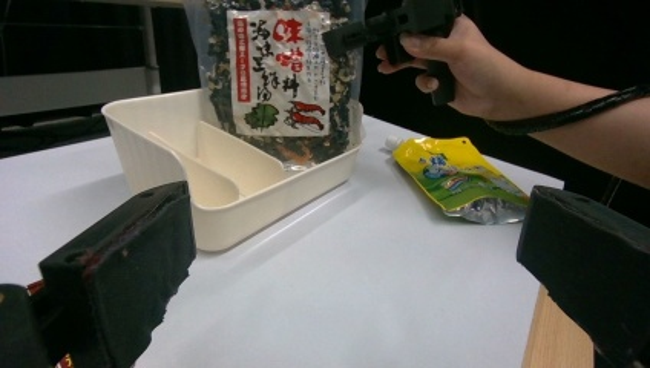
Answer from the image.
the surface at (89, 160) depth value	38 cm.
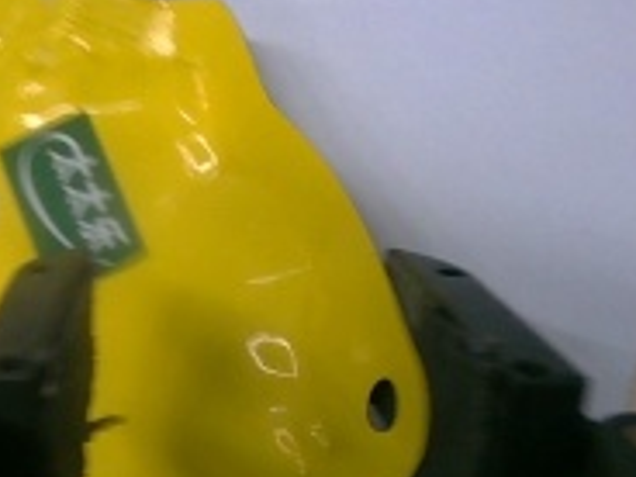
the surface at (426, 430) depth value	9 cm.
